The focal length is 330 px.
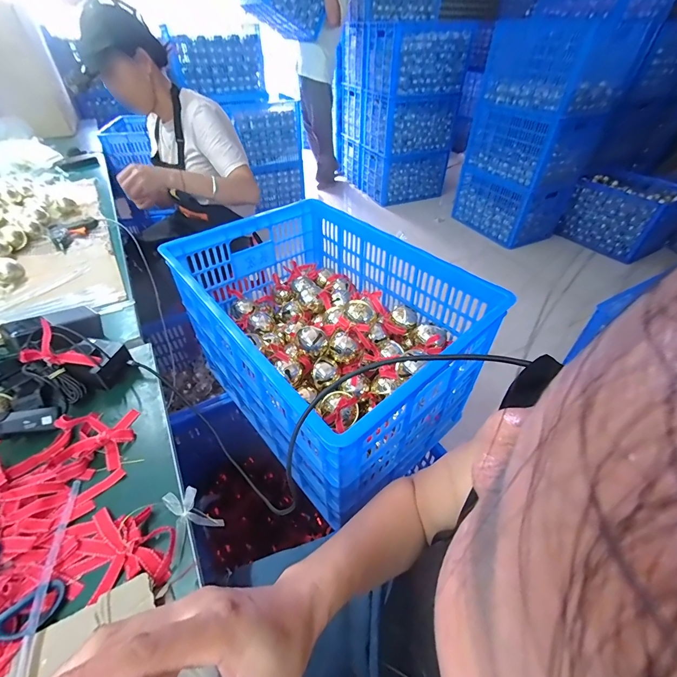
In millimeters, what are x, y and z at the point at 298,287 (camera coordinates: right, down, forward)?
(-116, -149, 971)

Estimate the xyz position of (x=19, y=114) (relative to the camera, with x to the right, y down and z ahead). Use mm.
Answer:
(-1526, -1071, 1593)

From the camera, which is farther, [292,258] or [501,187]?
[501,187]

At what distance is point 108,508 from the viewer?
42.3 cm

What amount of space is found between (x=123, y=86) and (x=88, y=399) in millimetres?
960

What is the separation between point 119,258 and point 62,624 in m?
0.769

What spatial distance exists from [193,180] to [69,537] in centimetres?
87.9

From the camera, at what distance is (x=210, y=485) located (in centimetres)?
106.9

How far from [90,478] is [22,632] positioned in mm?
158

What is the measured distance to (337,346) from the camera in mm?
774

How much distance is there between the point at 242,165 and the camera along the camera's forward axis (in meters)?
1.013

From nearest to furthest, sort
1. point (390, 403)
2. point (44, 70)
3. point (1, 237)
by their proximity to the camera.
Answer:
1. point (390, 403)
2. point (1, 237)
3. point (44, 70)

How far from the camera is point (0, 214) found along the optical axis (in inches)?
34.63

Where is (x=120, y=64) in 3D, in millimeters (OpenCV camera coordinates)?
(-603, -760, 921)

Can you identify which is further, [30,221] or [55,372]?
[30,221]

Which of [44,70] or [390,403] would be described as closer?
[390,403]

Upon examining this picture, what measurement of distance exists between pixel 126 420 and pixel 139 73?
3.328 feet

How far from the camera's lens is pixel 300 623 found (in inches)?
8.53

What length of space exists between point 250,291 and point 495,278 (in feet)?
7.268

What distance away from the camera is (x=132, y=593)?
1.088ft

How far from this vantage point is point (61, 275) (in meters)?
0.787

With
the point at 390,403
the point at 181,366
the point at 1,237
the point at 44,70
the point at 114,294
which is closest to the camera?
the point at 390,403

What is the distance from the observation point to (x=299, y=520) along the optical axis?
1.041 m
